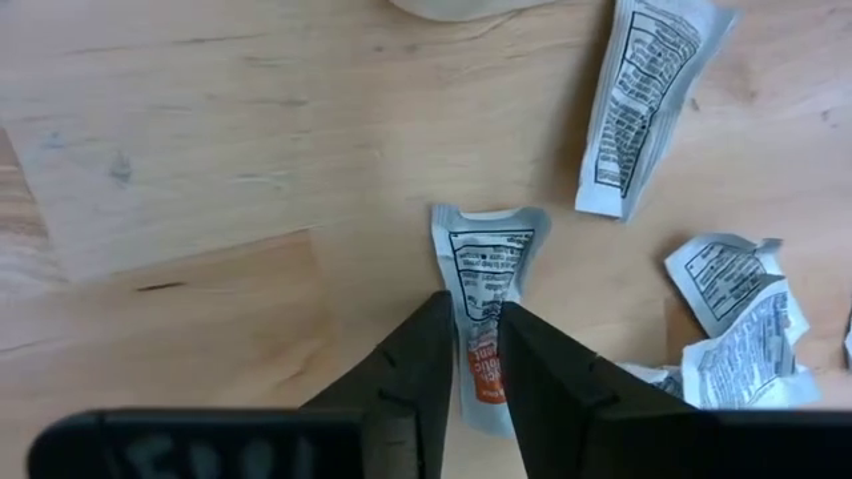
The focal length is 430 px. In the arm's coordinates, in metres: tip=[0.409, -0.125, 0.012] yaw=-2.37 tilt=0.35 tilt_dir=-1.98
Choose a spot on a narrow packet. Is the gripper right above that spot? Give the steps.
Narrow packet: pixel (486, 260)
Going straight down, the gripper lands at: (469, 319)
Error right in the image ≈ 0.003 m
Error up in the image ≈ 0.015 m
Image right, in the arm's axes = (cos(yaw), sin(yaw)) = (cos(-2.37), sin(-2.37)) = (-0.717, -0.697)
Image up, in the arm's axes = (-sin(yaw), cos(yaw)) = (0.697, -0.717)
Move = error right × image right + error up × image up = 0.003 × (-0.717, -0.697) + 0.015 × (0.697, -0.717) = (0.008, -0.013) m
Goal = tip + move = (0.409, -0.125) + (0.008, -0.013) = (0.417, -0.138) m
Length of the move = √(0.008² + (-0.013)²) = 0.015 m
Lined up (within 0.02 m)? 0.015 < 0.02, so yes
